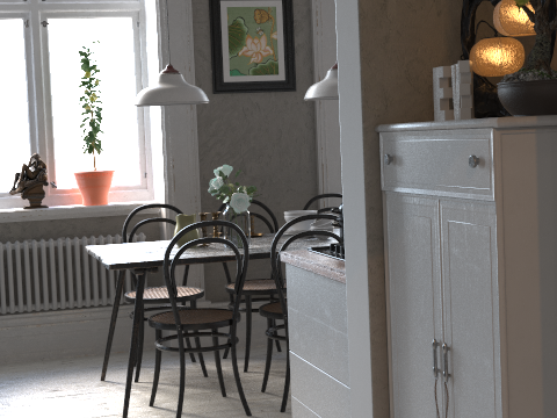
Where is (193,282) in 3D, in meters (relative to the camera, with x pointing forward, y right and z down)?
(6.11, -0.51, 0.44)

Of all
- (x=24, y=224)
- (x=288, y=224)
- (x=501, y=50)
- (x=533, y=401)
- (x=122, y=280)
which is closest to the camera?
(x=533, y=401)

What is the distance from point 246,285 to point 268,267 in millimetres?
475

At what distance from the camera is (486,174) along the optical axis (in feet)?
7.31

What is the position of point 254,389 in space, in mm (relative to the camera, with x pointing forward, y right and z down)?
(5204, -122, 911)

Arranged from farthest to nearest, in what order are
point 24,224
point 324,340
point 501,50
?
1. point 24,224
2. point 324,340
3. point 501,50

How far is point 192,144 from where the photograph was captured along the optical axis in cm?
606

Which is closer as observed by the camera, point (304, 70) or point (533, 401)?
point (533, 401)

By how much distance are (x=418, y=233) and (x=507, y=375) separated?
499 mm

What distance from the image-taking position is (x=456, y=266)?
2.40 meters

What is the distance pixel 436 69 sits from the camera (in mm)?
2662

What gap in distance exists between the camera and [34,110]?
20.3ft

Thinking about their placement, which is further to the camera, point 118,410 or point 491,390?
point 118,410

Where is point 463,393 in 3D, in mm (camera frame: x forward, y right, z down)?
(2411, 429, 427)

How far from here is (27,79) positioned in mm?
6168

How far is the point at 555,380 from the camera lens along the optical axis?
7.39 feet

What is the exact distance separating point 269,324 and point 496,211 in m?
2.99

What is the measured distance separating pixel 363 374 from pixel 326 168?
3494mm

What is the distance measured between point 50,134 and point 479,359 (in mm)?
4389

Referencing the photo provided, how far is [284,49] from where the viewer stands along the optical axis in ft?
20.4

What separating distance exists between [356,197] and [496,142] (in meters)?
0.73

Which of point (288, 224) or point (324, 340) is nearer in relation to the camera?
point (324, 340)

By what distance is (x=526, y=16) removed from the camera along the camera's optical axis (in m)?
2.47
